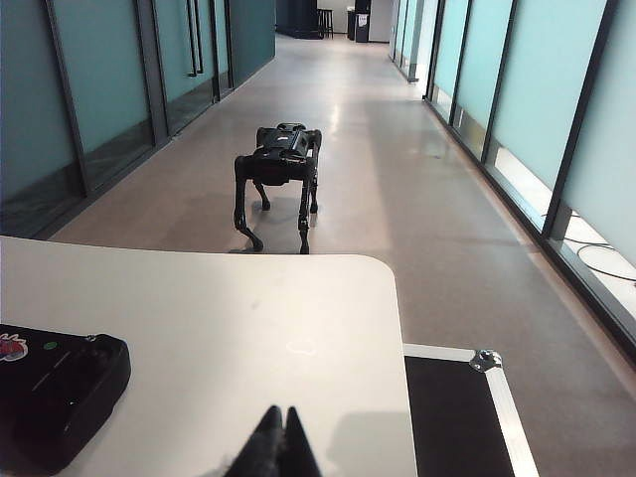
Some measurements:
Query: Which would the camera see as farther away: the surface at (46, 104) or the surface at (125, 122)? Reply in plain English.
Result: The surface at (125, 122) is farther.
Query: Which would the camera see as farther away: the surface at (394, 77) or the surface at (357, 201)? Reply in plain English.
Result: The surface at (394, 77) is farther.
Query: Which would the camera see as farther away: the surface at (537, 239) or the surface at (532, 398)? Reply in plain English.
Result: The surface at (537, 239) is farther.
Query: is the surface at (119, 407) closer than 2 feet to the camera
(Y/N)
Result: Y
